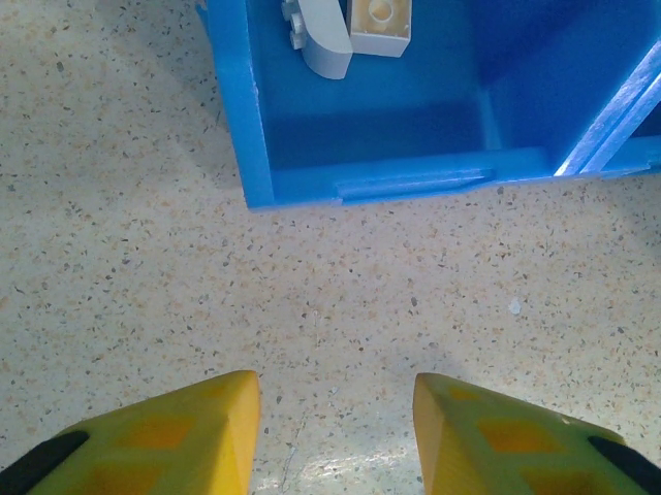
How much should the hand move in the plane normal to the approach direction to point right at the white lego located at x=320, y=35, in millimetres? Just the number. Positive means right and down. (-9, -76)
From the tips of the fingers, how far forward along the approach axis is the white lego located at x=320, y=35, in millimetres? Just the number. 152
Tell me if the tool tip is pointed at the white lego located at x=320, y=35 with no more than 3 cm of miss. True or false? false
